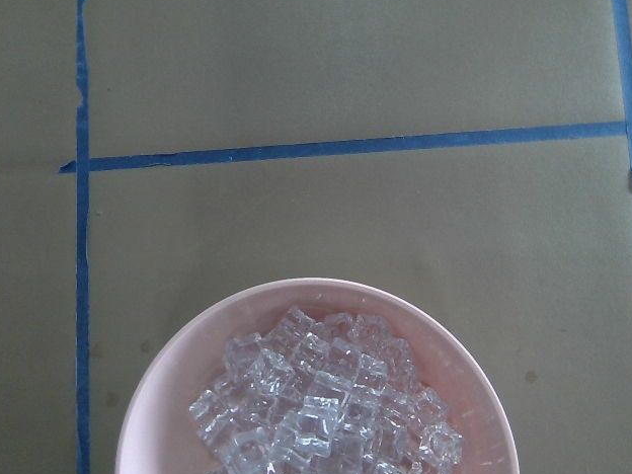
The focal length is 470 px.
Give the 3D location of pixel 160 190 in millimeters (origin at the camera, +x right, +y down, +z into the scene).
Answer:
(-117, -35, 353)

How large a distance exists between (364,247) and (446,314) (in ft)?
0.25

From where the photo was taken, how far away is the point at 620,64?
0.34m

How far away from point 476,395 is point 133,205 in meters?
0.27

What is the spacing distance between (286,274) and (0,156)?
242 millimetres

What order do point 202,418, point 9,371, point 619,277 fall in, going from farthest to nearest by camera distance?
point 9,371, point 619,277, point 202,418

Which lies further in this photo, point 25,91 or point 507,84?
point 25,91

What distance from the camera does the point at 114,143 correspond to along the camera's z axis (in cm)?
35.8

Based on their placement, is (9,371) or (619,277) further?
(9,371)

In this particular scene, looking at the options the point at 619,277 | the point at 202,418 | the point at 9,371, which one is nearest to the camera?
the point at 202,418

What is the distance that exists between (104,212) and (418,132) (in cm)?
24.3

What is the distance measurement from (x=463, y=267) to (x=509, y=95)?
0.429 ft

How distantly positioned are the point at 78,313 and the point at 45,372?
50mm

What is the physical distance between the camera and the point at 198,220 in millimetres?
350

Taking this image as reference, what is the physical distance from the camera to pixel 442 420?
0.29 m

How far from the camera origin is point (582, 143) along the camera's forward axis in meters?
0.34

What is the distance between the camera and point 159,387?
0.26 metres

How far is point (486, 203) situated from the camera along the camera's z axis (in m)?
0.34

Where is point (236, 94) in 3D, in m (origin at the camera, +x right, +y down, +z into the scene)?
(-0.060, -0.108, 0.355)

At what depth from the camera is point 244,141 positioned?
35.2 cm

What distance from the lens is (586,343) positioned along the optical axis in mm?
325

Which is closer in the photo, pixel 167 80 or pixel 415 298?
pixel 415 298

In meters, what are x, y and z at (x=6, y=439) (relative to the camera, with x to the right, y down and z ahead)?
(-0.229, 0.150, 0.347)
